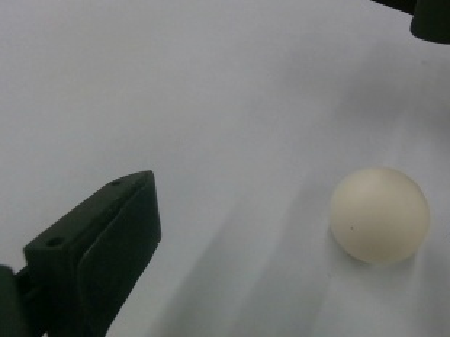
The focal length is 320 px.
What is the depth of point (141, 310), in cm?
11.8
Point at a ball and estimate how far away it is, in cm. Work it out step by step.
Location: (379, 214)
Endpoints: (330, 215), (428, 215)
Size in the image = 428 − 330 = 98 px
Actual size ≈ 3.9 cm
Depth = focal length × actual size / size in the image = 320 × 3.9 / 98 = 12.7 cm
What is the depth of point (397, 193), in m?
0.121
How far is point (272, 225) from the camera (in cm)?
14.9
